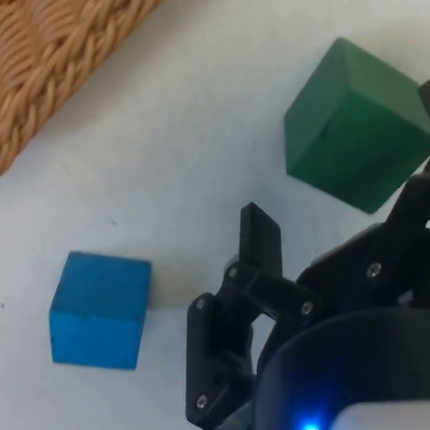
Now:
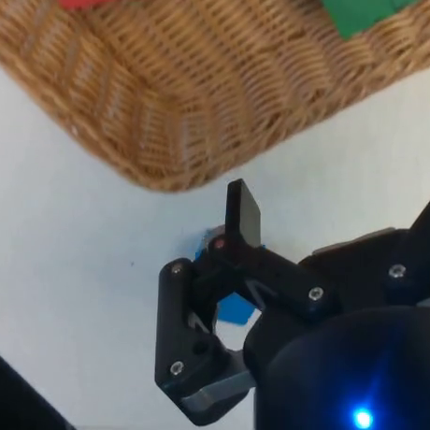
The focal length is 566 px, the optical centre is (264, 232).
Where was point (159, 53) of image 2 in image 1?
out of view
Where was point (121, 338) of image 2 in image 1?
[34, 386]
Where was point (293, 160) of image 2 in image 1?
[135, 149]
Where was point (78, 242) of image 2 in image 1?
out of view
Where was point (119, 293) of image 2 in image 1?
[5, 338]
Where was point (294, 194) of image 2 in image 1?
[157, 193]
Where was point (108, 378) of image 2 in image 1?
[43, 428]
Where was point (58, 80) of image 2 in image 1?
out of view
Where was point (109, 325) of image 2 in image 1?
[14, 374]
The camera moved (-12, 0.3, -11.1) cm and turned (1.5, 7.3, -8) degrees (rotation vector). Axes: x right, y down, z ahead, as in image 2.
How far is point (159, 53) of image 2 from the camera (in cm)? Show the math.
Same point in image 1: out of view, so can't triangulate
Depth by eye ≈ 33.3 cm
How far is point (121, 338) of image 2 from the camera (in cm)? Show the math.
Same point in image 1: (34, 386)
Lens distortion: small
Without the rotation = (34, 386) rotated by (-1.5, -7.3, 8) degrees = (-79, 371)
Disparity in x = -79 - 121 = -200 px
Pixels from centre = -79 - 264 = -343 px
Depth = (focal length × move right - pixels from centre × move ahead) / disparity = (566 × (-12) - (-343) × (-11.1)) / (-200) = (-6792 - 3807.3) / (-200) = -10599.3 / (-200) = 53.0 cm
